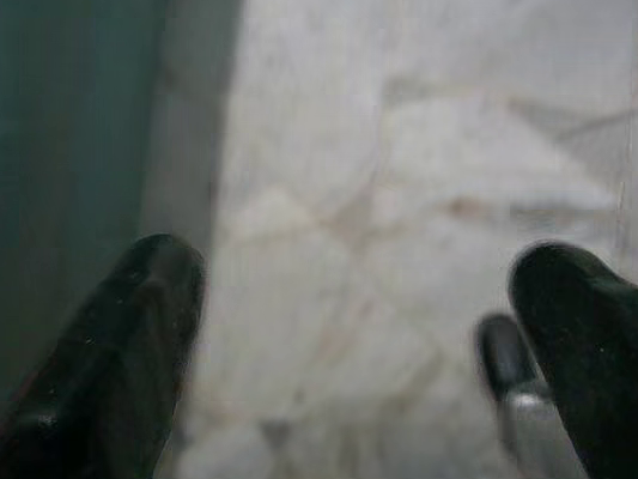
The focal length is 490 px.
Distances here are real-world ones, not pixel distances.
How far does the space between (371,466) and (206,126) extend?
0.59 m

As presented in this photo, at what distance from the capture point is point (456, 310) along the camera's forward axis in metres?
0.66

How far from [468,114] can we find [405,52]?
0.13 metres

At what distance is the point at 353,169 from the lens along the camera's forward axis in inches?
27.78

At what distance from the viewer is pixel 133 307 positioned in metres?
0.07

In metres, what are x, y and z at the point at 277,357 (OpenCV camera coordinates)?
(-0.064, 0.181, 0.754)

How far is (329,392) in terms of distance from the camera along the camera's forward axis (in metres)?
0.72

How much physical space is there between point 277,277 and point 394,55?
369 millimetres

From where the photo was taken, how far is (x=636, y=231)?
0.60 meters

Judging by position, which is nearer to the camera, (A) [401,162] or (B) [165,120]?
(A) [401,162]

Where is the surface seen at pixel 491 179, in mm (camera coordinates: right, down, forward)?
(231, -81, 647)

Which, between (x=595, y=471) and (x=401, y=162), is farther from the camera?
(x=401, y=162)

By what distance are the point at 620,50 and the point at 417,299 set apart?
417mm

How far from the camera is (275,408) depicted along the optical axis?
0.76 m

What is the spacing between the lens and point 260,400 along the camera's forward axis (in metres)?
0.77

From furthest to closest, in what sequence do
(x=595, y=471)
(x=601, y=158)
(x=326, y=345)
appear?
(x=326, y=345), (x=601, y=158), (x=595, y=471)

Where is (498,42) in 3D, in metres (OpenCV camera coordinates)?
(0.244, -0.268, 0.650)

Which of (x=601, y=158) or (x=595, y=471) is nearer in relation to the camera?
(x=595, y=471)

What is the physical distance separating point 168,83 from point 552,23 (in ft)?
1.99

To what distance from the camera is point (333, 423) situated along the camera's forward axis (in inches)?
28.51

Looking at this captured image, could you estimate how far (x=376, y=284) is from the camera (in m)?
0.69

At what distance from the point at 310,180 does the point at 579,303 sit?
0.66 metres

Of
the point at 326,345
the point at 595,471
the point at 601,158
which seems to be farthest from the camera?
the point at 326,345
